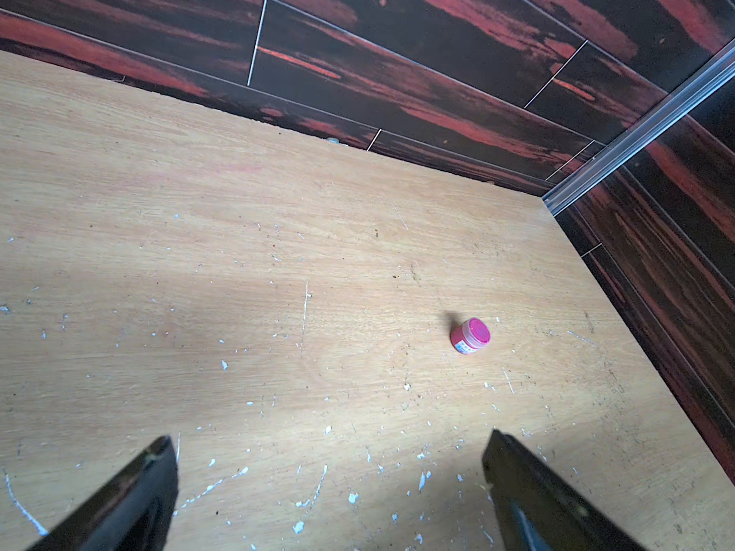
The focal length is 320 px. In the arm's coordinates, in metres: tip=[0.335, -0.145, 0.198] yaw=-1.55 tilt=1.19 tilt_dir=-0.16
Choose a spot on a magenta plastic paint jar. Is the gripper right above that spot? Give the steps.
Magenta plastic paint jar: at (471, 337)
Going straight down, the gripper lands at: (222, 505)
Offset right in the image ≈ 0.246 m
Offset up in the image ≈ 0.155 m
Image right, in the arm's axes = (cos(yaw), sin(yaw)) = (cos(-1.55), sin(-1.55)) = (0.021, -1.000)
Image up, in the arm's axes = (-sin(yaw), cos(yaw)) = (1.000, 0.021)
Move = offset right × image right + offset up × image up = 0.246 × (0.021, -1.000) + 0.155 × (1.000, 0.021) = (0.160, -0.243) m
New position = tip + move = (0.335, -0.145) + (0.160, -0.243) = (0.495, -0.388) m
Distance to move = √(0.160² + (-0.243)²) = 0.291 m
Lined up (within 0.02 m)? 0.291 ≥ 0.02, so no
